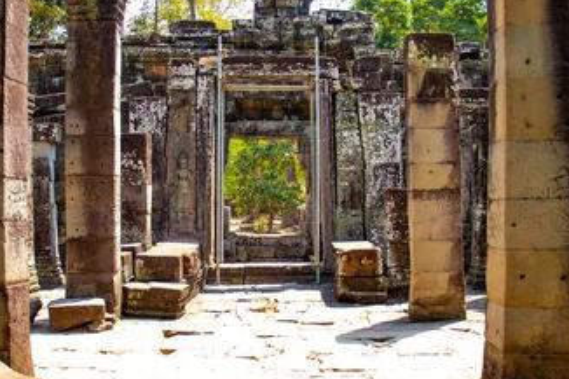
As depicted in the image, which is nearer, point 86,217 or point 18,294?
point 18,294

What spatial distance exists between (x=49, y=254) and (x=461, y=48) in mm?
10494

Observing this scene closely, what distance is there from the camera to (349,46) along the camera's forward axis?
19.7 metres

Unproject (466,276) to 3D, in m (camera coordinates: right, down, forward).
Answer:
(3.22, 1.55, 14.22)

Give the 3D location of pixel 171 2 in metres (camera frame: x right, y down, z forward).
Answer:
(-4.99, -8.26, 35.06)

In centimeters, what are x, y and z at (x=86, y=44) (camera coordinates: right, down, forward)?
(-238, -174, 945)

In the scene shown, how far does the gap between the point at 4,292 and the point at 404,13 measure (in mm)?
22458

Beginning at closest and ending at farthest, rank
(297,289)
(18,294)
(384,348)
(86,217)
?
(18,294) < (384,348) < (86,217) < (297,289)

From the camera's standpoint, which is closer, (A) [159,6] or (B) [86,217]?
(B) [86,217]

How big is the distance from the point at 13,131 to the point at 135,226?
6.81 metres

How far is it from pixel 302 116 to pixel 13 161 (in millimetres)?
12035

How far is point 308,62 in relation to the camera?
14.5m

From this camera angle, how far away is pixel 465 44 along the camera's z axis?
18.7 meters

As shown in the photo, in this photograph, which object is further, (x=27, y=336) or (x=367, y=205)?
(x=367, y=205)

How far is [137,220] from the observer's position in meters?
12.3

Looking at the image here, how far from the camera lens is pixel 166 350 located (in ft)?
25.5

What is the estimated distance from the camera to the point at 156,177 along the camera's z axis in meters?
15.7

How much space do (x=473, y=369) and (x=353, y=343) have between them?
1.70m

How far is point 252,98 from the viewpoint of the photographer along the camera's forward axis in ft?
55.7

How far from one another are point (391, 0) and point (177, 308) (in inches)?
729

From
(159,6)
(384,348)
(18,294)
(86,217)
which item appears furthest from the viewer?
(159,6)

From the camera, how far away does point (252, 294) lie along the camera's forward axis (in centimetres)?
1237

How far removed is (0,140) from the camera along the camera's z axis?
17.7 feet
